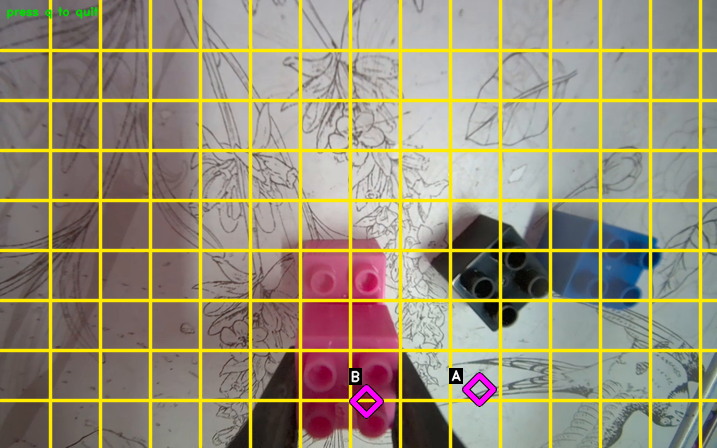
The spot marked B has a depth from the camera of 7.7 cm.
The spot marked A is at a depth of 13.7 cm.
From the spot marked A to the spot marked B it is 9.7 cm.
